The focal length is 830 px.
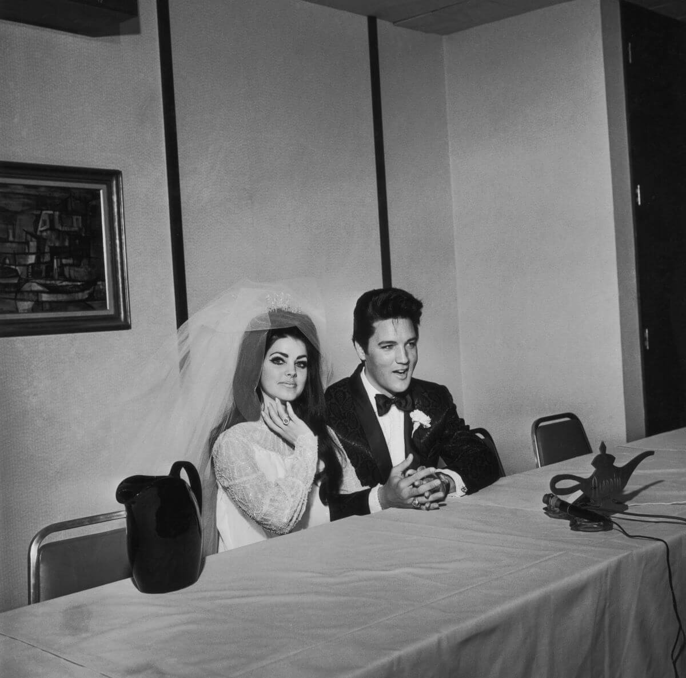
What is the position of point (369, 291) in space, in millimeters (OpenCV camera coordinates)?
(122, -222, 3910)

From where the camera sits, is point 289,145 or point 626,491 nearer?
point 626,491

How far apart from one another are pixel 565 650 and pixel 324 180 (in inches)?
100

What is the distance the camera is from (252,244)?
3436 millimetres

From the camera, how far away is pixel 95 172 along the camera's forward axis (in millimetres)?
2908

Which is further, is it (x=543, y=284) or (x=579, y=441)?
(x=543, y=284)

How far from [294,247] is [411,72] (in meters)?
1.26

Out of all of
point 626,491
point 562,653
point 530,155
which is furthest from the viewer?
point 530,155

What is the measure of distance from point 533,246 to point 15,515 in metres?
2.75

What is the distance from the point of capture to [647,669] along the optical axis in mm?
1832

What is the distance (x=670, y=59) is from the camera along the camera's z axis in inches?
168

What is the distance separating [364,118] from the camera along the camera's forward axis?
3.96 m

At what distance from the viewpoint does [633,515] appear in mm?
2166

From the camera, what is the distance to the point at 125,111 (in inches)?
118

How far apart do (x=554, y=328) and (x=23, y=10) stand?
110 inches

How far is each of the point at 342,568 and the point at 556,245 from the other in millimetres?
2753

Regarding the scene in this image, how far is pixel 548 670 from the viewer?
5.28 ft

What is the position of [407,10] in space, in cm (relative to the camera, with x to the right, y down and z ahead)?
(31, -155, 392)

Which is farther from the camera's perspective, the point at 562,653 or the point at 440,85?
the point at 440,85

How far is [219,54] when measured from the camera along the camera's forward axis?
333 centimetres

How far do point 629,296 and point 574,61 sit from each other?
1.17 metres

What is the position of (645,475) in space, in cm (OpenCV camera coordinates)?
(97, 44, 268)

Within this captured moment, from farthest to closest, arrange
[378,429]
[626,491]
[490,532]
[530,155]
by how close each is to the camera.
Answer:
1. [530,155]
2. [378,429]
3. [626,491]
4. [490,532]
